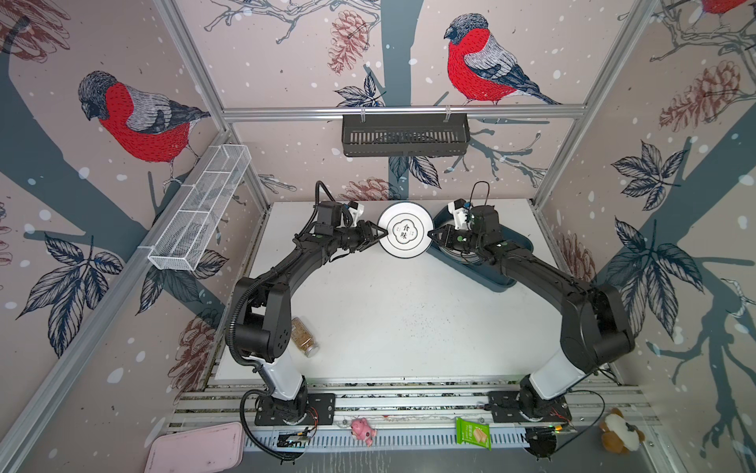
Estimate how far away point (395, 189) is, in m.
1.230
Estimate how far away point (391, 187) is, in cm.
121.4
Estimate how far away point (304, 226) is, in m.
0.727
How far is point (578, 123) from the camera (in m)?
0.962
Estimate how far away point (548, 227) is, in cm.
119.9
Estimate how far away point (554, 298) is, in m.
0.517
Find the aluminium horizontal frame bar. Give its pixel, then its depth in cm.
(359, 114), 91.4 cm
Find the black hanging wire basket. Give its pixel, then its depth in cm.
(364, 135), 95.4 cm
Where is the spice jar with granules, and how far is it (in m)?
(302, 337), 0.823 m
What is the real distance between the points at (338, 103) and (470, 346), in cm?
87.6
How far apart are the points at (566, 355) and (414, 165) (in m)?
0.824
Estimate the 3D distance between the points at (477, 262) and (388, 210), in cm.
37.9
